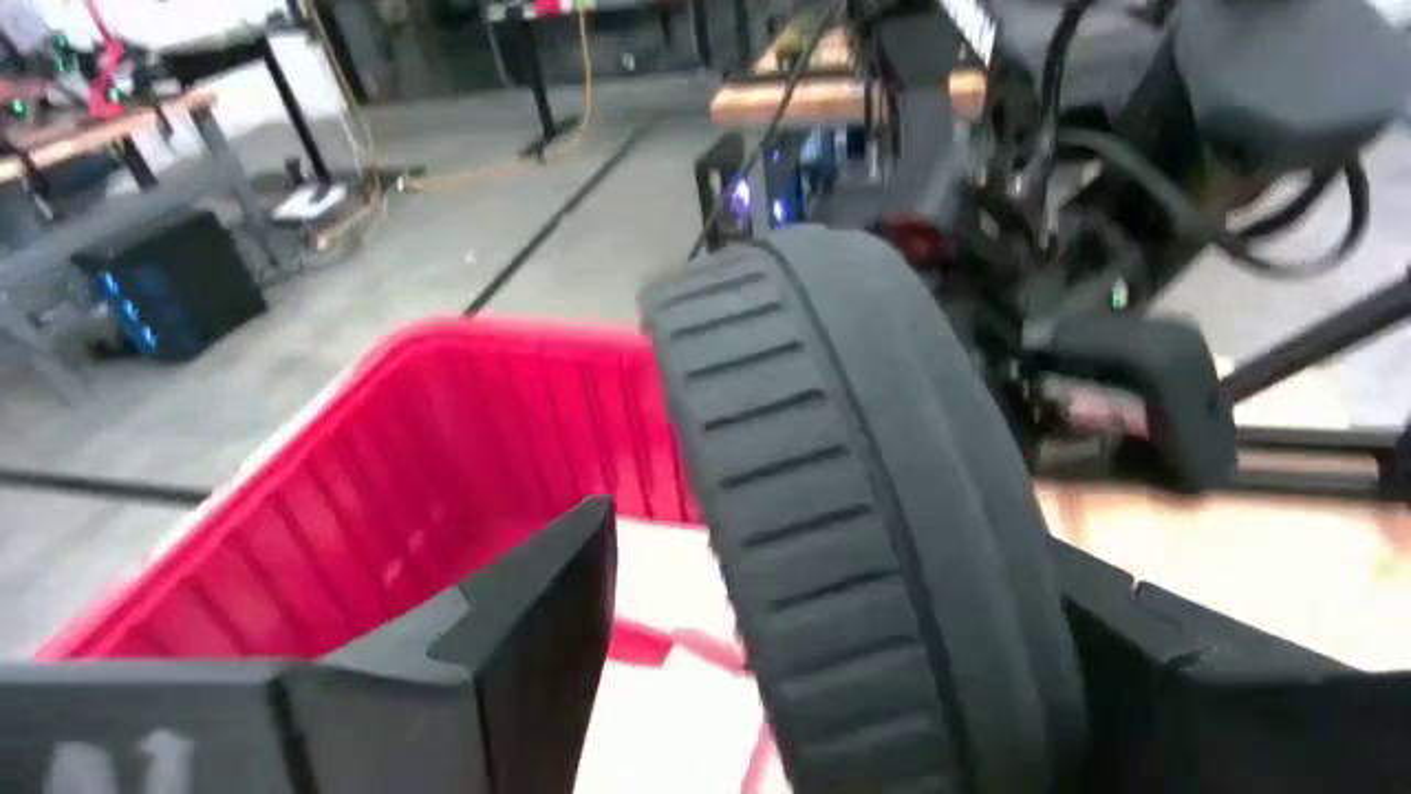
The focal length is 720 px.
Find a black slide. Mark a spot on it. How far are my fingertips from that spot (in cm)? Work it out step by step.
Where the fingertips would meet: pixel (776, 528), depth ≈ 11.0 cm
Black slide: pixel (834, 415), depth ≈ 6.6 cm
Ahead = object depth - fingertip depth = 6.6 - 11.0 = -4.4 cm
Right of the fingertips ≈ 0.1 cm
Down from the fingertips ≈ -1.8 cm
Total distance = sqrt(ahead^2 + right^2 + down^2) = sqrt((-4.4)^2 + 0.1^2 + (-1.8)^2) = 4.8 cm
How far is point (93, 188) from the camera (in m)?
2.813
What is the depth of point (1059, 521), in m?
0.597
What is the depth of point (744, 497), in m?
0.065
